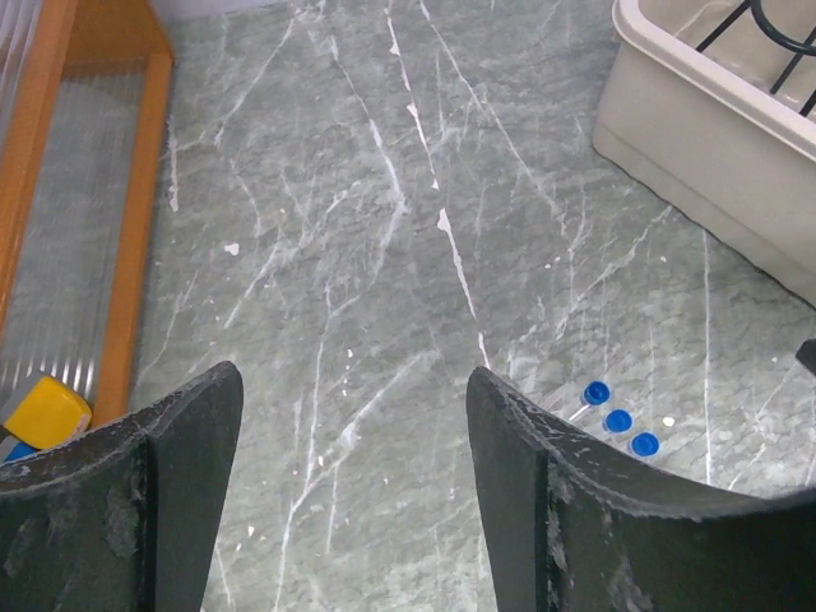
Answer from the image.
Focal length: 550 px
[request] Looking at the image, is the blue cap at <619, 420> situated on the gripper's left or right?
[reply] right
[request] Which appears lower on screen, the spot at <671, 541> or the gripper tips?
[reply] the spot at <671, 541>
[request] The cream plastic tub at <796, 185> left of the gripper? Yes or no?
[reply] no
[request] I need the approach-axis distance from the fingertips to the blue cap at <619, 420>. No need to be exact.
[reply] 11 centimeters
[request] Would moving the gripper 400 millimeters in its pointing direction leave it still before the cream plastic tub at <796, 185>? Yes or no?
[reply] no
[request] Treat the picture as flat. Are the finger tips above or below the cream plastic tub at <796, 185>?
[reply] below
